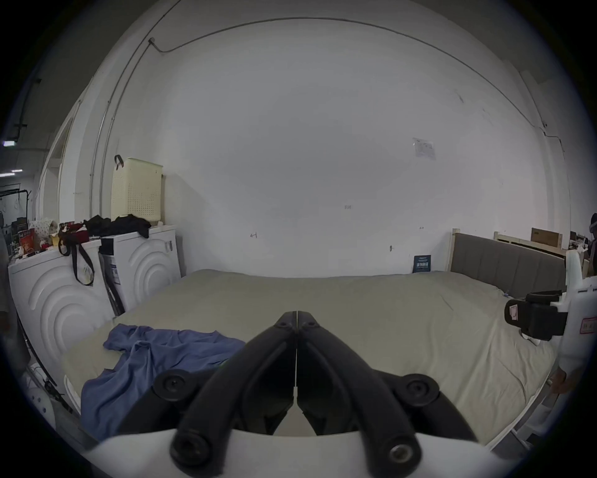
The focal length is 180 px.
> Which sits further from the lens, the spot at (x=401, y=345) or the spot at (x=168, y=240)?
spot at (x=168, y=240)
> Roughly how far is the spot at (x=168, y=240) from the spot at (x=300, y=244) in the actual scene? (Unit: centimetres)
93.5
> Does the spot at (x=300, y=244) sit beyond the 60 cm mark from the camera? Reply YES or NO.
YES
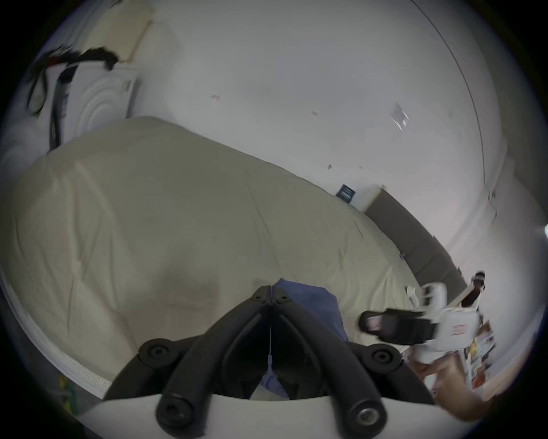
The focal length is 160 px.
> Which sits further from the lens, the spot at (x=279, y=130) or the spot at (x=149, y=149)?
spot at (x=279, y=130)
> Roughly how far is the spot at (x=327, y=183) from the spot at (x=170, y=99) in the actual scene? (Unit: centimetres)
137.8
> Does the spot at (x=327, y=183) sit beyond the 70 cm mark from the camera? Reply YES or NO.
YES
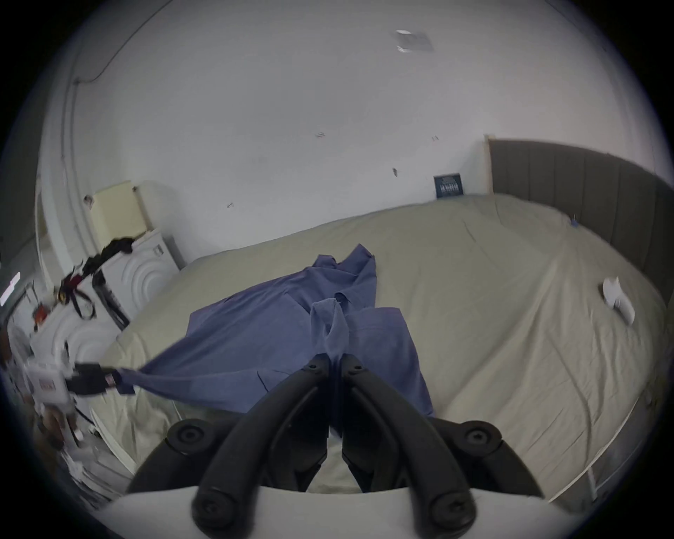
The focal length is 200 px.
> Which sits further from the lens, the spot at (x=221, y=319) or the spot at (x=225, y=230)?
spot at (x=225, y=230)
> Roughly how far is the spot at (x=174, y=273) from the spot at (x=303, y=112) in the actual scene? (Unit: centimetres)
133.3
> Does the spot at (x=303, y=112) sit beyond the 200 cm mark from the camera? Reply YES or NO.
NO
